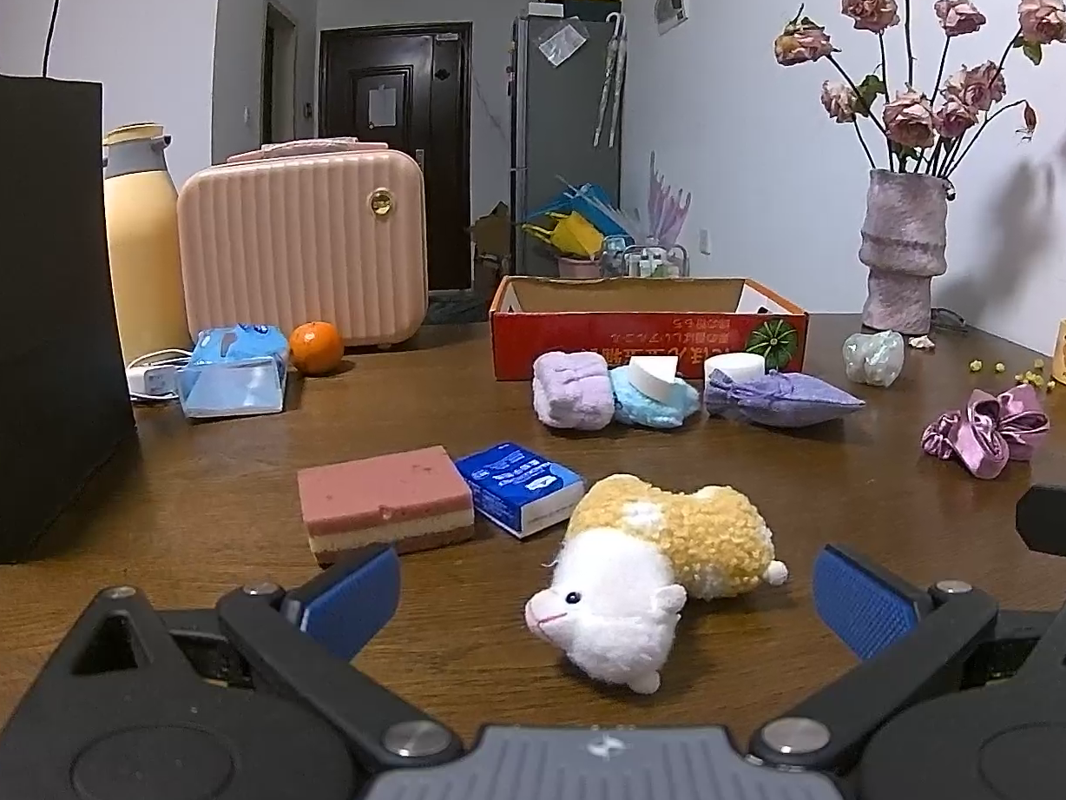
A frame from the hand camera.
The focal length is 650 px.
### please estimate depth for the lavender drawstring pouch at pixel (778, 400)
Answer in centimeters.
It's about 51.9cm away.

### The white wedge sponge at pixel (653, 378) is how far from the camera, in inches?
Maybe 20.3in.

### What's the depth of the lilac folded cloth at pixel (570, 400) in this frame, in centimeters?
50.5cm from the camera.

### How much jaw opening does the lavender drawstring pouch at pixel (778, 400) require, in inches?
roughly 1.8in

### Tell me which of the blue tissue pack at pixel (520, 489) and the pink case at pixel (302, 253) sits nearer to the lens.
The blue tissue pack.

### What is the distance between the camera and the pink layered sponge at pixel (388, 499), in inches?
Roughly 13.8in.

